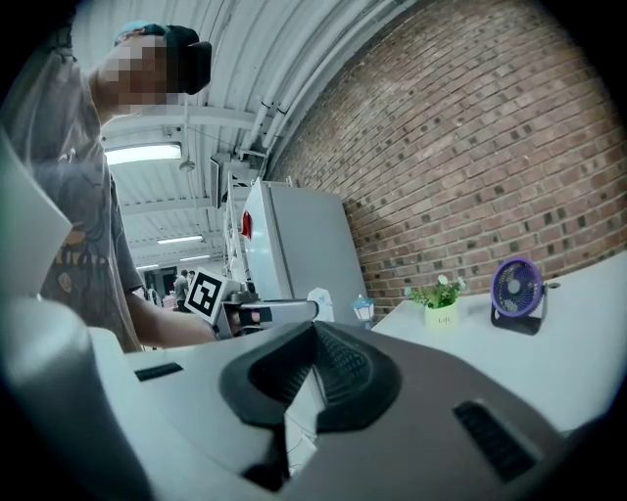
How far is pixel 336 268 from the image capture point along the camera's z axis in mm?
767

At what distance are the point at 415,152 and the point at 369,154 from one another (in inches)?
11.01

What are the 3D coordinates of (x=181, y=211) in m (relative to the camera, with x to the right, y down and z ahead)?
(-2.953, -0.847, 2.630)

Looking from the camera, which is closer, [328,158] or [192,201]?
[328,158]

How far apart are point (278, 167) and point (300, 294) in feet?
5.669

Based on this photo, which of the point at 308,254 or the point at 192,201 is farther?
the point at 192,201

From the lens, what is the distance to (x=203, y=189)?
2.260m

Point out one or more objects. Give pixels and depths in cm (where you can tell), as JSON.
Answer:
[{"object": "purple fan", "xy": [516, 291]}, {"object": "potted plant", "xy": [438, 302], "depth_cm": 40.6}]

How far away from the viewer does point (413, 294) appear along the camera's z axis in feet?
1.613

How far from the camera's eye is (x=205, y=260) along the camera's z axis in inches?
169.83

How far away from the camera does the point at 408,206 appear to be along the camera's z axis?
2.189 ft

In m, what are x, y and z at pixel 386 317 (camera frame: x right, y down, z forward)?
(0.339, 0.317, 0.619)

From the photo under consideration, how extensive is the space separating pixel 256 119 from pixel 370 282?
170.8 centimetres

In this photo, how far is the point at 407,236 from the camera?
0.695 metres

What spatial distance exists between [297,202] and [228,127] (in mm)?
1670

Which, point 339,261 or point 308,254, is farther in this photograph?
point 339,261

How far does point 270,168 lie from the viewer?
1.937m

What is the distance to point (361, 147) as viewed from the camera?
0.811 m
